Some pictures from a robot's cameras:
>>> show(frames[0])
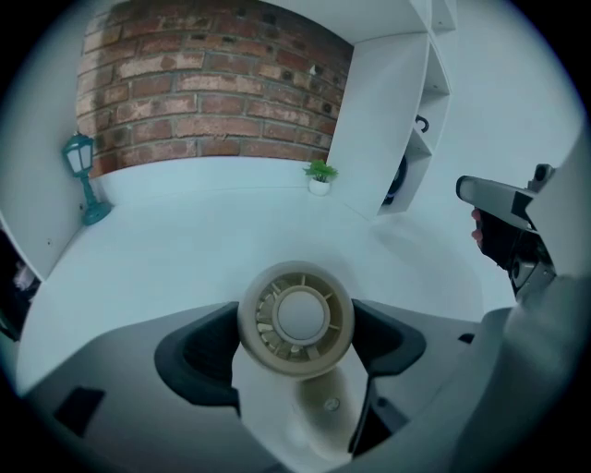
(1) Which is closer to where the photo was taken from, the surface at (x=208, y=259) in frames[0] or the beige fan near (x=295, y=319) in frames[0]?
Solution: The beige fan near (x=295, y=319) in frames[0].
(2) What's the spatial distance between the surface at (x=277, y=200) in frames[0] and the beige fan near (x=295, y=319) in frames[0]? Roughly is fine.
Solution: Around 30 cm, point to point.
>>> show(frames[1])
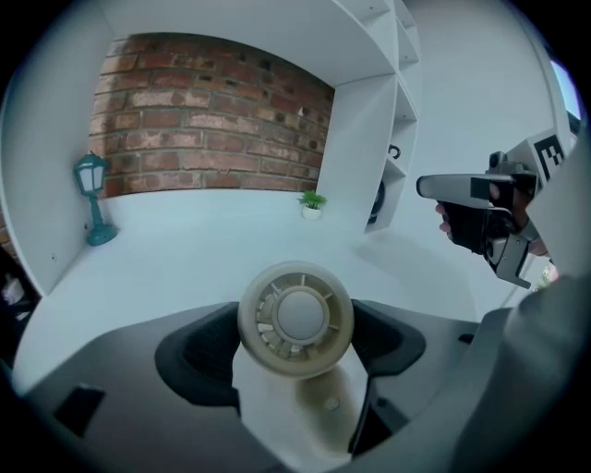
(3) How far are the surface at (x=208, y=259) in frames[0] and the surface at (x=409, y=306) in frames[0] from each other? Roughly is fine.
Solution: I get 30 cm.
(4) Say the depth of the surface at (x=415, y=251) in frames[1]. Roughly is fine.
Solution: It's about 41 cm away.
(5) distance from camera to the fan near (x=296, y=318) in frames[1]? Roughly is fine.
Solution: I'd estimate 8 cm.
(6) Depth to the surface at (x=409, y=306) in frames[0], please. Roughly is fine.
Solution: That's 16 cm.
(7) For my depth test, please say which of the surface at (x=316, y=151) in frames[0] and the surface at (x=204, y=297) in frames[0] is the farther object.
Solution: The surface at (x=316, y=151) in frames[0] lies farther out.
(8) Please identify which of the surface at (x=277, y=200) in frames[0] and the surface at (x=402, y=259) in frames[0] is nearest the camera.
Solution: Should be the surface at (x=402, y=259) in frames[0].
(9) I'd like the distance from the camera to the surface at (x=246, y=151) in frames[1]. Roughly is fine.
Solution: Approximately 41 cm.
